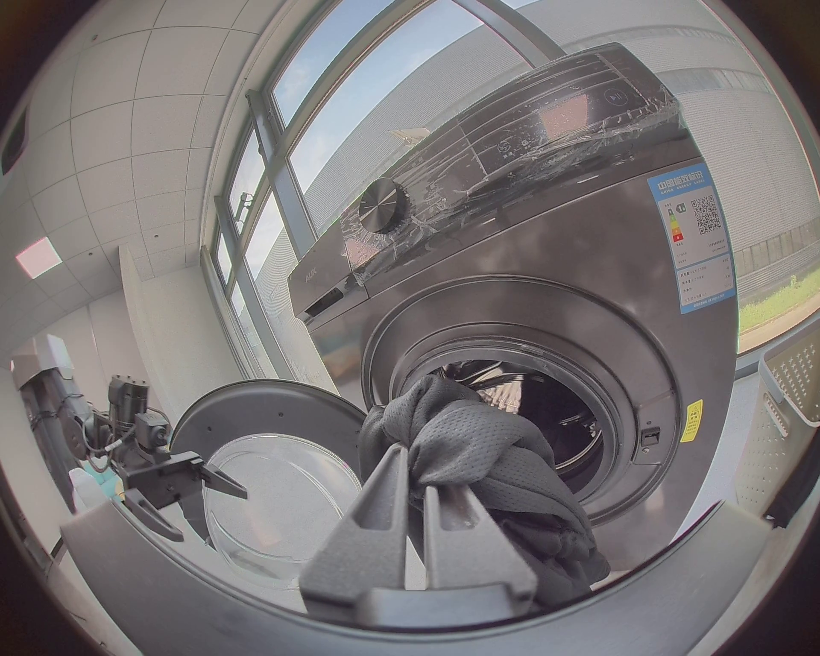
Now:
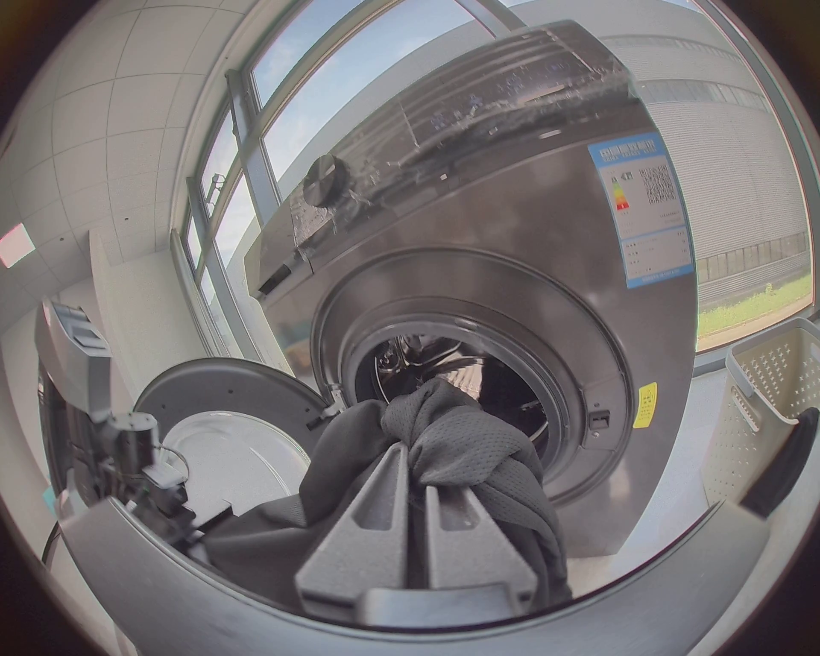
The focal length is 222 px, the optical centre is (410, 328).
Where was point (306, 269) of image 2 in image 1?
[360, 293]
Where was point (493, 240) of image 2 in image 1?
[561, 270]
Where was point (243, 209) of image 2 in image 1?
[270, 225]
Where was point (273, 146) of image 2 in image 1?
[298, 164]
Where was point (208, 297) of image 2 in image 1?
[238, 309]
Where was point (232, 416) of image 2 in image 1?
[282, 439]
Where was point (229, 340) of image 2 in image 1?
[258, 350]
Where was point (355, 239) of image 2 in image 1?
[417, 265]
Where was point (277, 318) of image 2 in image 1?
[325, 340]
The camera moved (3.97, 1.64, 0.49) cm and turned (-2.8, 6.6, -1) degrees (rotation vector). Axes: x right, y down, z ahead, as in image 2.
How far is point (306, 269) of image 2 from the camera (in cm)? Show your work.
Same point in image 1: (360, 293)
Lens distortion: too large to triangulate
Depth ≈ 27.3 cm
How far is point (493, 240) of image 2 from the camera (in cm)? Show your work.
Same point in image 1: (561, 270)
Lens distortion: too large to triangulate
Depth ≈ 16.1 cm
